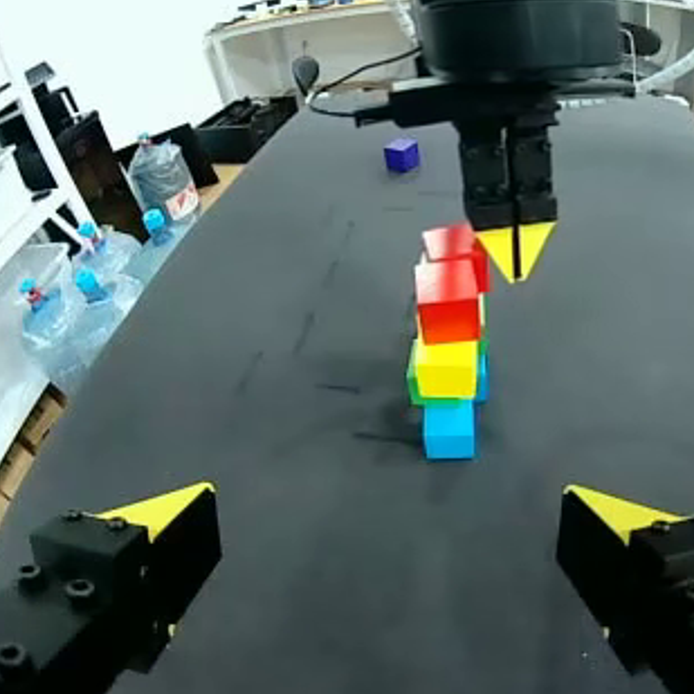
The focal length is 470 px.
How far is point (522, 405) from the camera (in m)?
0.311
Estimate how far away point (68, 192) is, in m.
1.330
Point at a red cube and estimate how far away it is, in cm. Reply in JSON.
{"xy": [445, 286], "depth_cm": 23.2}
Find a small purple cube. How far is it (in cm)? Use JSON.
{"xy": [400, 153], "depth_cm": 54.1}
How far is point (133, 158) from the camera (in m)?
1.847
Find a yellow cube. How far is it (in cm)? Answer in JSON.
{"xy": [445, 367], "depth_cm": 24.0}
